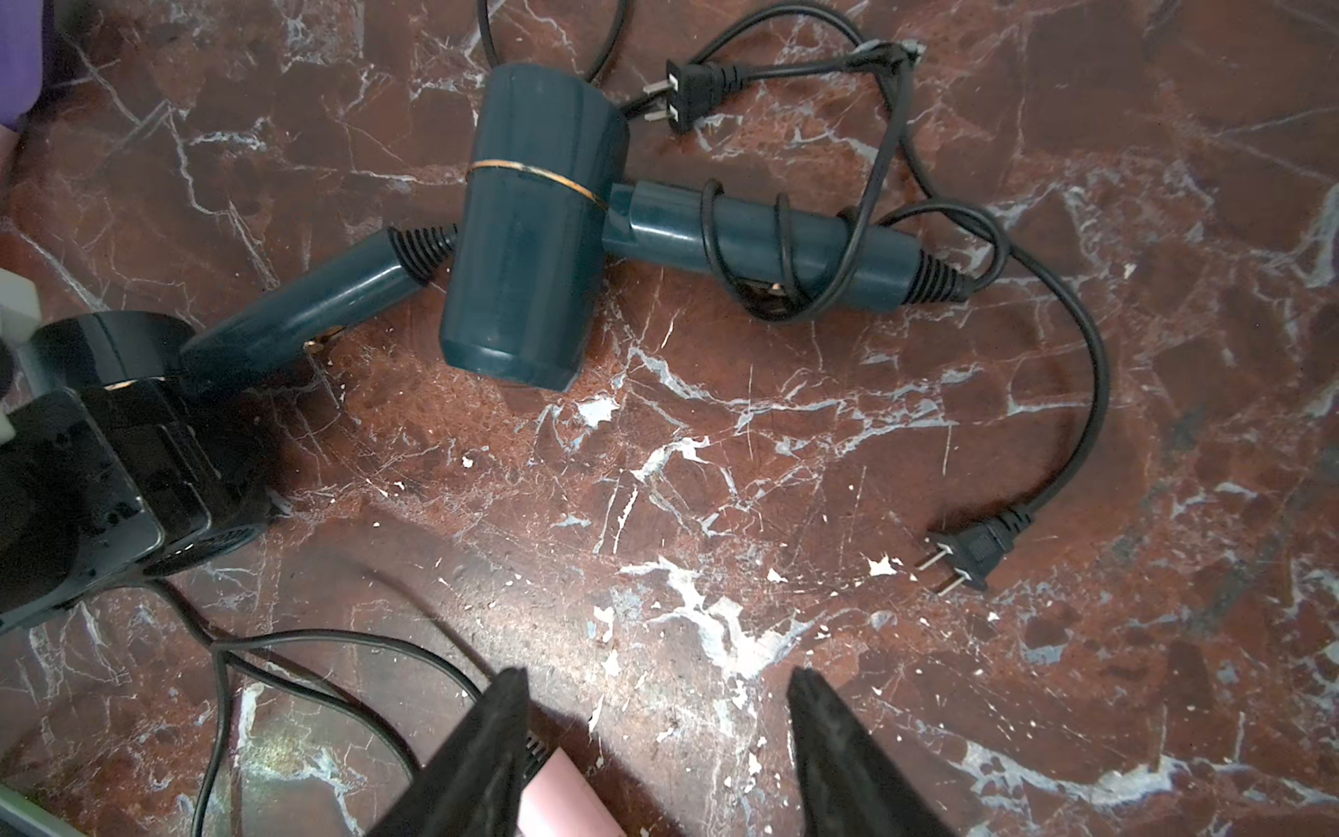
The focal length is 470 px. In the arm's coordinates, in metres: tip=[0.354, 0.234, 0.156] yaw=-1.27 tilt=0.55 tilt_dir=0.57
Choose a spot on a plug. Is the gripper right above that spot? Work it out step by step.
Plug: pixel (960, 559)
Going straight down, the gripper lands at: (703, 547)
Error right in the picture ≈ 0.114 m
Error up in the picture ≈ 0.001 m
Picture right, in the arm's axes = (cos(yaw), sin(yaw)) = (cos(-1.27), sin(-1.27)) = (0.296, -0.955)
Picture up, in the arm's axes = (-sin(yaw), cos(yaw)) = (0.955, 0.296)
Move = error right * picture right + error up * picture up = 0.114 * (0.296, -0.955) + 0.001 * (0.955, 0.296) = (0.035, -0.109) m
New position = tip + move = (0.354, 0.234) + (0.035, -0.109) = (0.389, 0.125) m
Length of the move = sqrt(0.035^2 + (-0.109)^2) = 0.114 m
Lined up (within 0.02 m)? 0.114 >= 0.02, so no
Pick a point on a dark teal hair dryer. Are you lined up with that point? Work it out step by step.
Dark teal hair dryer: pixel (528, 217)
Going straight down, the gripper lands at: (703, 547)
Error right in the picture ≈ -0.067 m
Error up in the picture ≈ 0.133 m
Picture right, in the arm's axes = (cos(yaw), sin(yaw)) = (cos(-1.27), sin(-1.27)) = (0.296, -0.955)
Picture up, in the arm's axes = (-sin(yaw), cos(yaw)) = (0.955, 0.296)
Move = error right * picture right + error up * picture up = -0.067 * (0.296, -0.955) + 0.133 * (0.955, 0.296) = (0.107, 0.103) m
New position = tip + move = (0.354, 0.234) + (0.107, 0.103) = (0.461, 0.337) m
Length of the move = sqrt(0.107^2 + 0.103^2) = 0.149 m
Lined up (within 0.02 m)? 0.149 >= 0.02, so no
